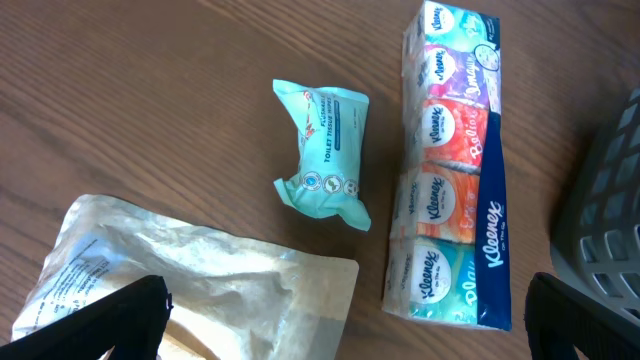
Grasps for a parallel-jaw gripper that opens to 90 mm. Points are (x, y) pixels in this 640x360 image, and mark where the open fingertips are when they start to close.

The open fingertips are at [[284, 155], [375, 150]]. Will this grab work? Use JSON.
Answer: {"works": true}

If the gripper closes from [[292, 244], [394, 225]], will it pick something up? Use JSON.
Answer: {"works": false, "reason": "slips"}

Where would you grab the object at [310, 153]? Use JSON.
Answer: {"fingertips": [[285, 153], [373, 155]]}

